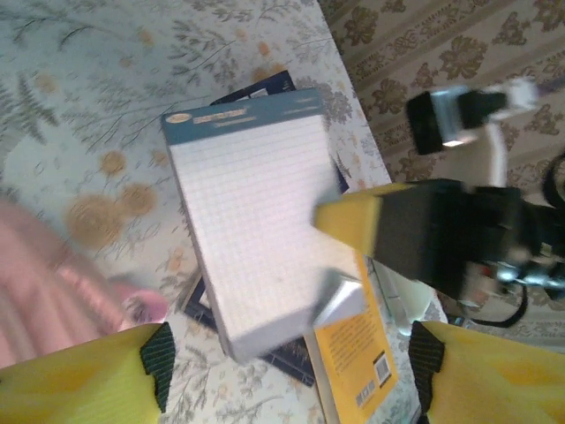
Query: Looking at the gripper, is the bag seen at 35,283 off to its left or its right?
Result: left
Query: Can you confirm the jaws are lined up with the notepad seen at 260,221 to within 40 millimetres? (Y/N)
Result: Y
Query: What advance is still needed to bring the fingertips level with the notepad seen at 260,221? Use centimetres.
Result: about 10.8 centimetres
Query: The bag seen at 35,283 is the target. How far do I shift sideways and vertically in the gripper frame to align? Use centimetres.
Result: 15.0 centimetres left; 5.4 centimetres down
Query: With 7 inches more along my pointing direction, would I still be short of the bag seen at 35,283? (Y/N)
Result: N
